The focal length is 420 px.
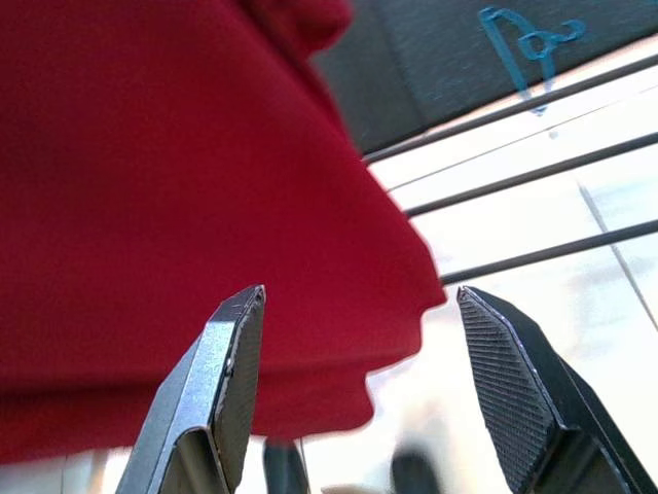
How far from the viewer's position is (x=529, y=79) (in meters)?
0.77

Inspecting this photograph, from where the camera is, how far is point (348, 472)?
27.00 inches

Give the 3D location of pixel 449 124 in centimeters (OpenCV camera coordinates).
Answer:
(22.7, -22.2, 80.0)

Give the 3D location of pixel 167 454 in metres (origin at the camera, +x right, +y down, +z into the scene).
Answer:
(-0.026, 0.033, 0.065)

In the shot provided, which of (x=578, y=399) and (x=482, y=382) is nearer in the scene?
(x=578, y=399)

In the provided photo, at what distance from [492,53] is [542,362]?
0.84m

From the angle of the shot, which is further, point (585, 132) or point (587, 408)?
point (585, 132)

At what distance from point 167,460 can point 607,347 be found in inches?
26.74

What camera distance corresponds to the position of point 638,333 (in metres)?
0.58

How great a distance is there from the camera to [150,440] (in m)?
0.07

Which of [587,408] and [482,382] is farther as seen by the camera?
[482,382]

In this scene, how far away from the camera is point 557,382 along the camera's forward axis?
0.243 ft

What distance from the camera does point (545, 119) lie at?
2.381 ft

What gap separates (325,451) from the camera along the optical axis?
27.99 inches

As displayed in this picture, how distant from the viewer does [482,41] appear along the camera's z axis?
31.34 inches

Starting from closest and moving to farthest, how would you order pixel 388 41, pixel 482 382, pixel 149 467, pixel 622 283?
pixel 149 467 < pixel 482 382 < pixel 622 283 < pixel 388 41

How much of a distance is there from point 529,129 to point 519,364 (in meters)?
0.75

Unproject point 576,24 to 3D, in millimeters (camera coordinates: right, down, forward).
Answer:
(436, -384, 747)

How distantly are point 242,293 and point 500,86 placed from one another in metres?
0.81

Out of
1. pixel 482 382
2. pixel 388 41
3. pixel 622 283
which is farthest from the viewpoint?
pixel 388 41

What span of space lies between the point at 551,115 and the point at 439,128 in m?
0.19

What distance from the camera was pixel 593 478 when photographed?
0.222 feet

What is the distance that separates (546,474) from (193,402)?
0.07 meters
